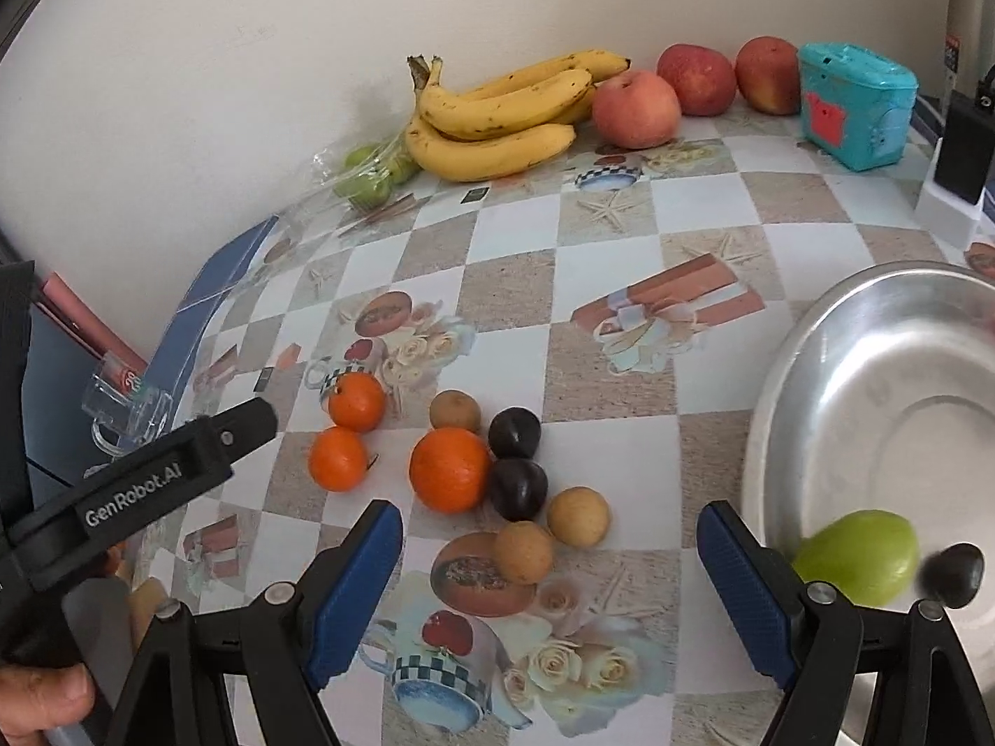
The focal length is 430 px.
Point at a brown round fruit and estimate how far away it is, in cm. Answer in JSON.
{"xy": [453, 410], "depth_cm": 21.0}
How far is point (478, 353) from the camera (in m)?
0.251
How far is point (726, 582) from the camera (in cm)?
9.1
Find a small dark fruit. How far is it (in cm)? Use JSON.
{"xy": [515, 429], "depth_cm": 19.4}
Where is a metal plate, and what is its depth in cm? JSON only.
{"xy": [864, 404], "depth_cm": 16.2}
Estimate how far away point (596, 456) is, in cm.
19.7
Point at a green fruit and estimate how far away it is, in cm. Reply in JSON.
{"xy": [868, 552], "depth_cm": 11.0}
